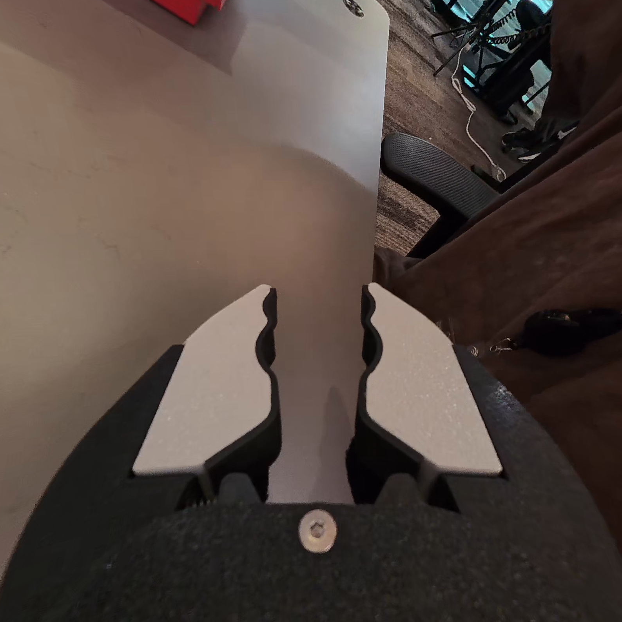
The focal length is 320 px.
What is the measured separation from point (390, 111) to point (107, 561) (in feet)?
7.031

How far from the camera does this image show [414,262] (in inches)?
18.49

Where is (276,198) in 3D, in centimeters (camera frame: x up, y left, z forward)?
(9.0, 2.7, 25.5)

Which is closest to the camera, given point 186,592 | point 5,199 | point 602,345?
point 186,592

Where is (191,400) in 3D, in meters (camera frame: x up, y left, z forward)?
(-0.021, 0.028, 0.076)

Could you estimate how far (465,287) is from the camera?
0.958 ft

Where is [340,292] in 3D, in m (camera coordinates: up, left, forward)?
(0.014, -0.024, 0.251)

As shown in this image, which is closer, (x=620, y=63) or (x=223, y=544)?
(x=223, y=544)

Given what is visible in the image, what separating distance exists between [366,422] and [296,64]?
0.388m

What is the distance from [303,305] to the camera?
23.1 cm

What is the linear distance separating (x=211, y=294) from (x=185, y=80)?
0.184m

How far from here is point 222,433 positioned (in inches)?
2.70

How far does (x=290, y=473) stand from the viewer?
0.607 ft

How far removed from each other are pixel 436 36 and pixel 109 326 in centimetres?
341.2

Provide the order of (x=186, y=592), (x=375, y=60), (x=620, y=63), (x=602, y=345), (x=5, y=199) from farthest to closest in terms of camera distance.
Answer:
(x=375, y=60) → (x=620, y=63) → (x=602, y=345) → (x=5, y=199) → (x=186, y=592)

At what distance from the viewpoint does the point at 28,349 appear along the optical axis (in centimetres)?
15.3

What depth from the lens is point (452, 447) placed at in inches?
2.52

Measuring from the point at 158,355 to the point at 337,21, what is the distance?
1.565ft

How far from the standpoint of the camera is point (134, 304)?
180mm

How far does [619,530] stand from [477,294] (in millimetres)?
178

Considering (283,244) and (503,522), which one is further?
(283,244)

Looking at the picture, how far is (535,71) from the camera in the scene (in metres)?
2.890
